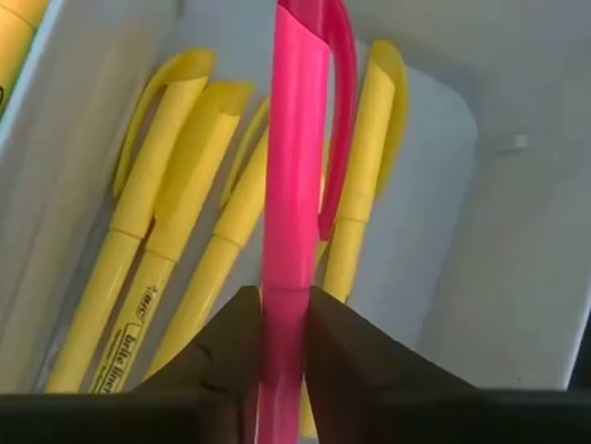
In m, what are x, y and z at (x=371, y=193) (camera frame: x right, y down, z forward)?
(0.026, -0.010, 0.155)

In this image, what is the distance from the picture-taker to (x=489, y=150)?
0.17 m

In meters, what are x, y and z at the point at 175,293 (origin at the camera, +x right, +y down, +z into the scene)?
(-0.041, 0.024, 0.143)

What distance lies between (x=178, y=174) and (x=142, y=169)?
0.01m

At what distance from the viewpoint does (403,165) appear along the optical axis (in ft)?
0.55

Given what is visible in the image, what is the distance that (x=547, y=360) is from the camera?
0.12 m

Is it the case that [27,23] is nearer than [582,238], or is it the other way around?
[27,23]

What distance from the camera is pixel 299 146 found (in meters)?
0.08

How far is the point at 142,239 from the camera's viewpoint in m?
0.14

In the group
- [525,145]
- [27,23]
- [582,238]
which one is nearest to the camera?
[27,23]

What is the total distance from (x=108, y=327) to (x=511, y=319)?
12.6cm

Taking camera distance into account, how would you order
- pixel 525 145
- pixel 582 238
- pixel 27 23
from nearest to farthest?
pixel 27 23 < pixel 582 238 < pixel 525 145

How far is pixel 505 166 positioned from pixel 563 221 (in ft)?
0.10

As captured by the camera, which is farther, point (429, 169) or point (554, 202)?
point (429, 169)

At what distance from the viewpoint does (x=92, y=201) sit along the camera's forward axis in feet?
0.43

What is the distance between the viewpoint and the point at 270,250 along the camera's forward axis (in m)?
0.09

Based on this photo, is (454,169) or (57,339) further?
(454,169)

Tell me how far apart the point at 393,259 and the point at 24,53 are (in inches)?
5.41

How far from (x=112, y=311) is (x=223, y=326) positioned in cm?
7.4

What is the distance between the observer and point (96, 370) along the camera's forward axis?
0.441 ft

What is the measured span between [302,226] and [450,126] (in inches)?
4.18

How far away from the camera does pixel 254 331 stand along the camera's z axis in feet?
0.26

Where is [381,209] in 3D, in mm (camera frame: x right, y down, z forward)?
(31, -5, 166)
